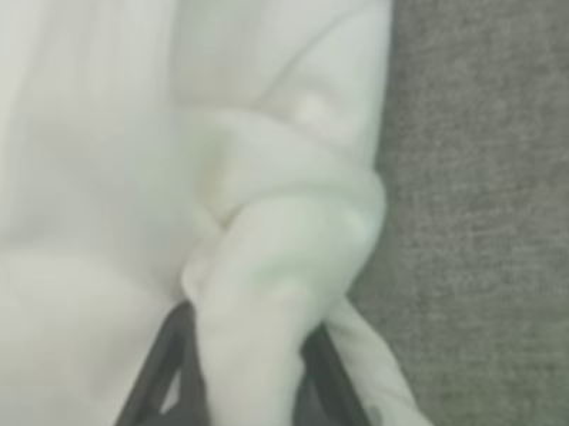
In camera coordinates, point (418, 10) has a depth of 9.8 cm.
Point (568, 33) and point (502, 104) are 1.1 cm apart.
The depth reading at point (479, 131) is 9.4 cm.
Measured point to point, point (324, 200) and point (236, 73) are 2.4 cm apart.
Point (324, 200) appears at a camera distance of 9.4 cm.
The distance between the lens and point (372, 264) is 9.8 cm.
